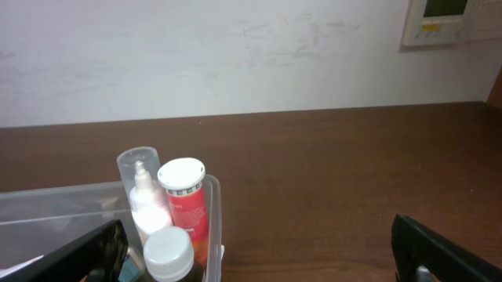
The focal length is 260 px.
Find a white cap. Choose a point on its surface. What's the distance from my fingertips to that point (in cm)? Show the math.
Where the fingertips would meet: pixel (248, 233), depth ≈ 9.5 cm
White cap: pixel (168, 249), depth ≈ 15.8 cm
Forward = object depth - fingertip depth = 15.8 - 9.5 = 6.3 cm
Right of the fingertips ≈ -5.0 cm
Down from the fingertips ≈ 3.4 cm
Straight-line distance = √(forward² + right² + down²) = √(6.3² + (-5.0)² + 3.4²) = 8.7 cm
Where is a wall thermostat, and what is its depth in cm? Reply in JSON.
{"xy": [445, 22], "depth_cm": 53.4}
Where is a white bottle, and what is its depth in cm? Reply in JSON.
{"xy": [149, 203], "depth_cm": 19.8}
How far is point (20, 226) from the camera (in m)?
0.255
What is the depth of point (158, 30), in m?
0.545
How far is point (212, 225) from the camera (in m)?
0.198
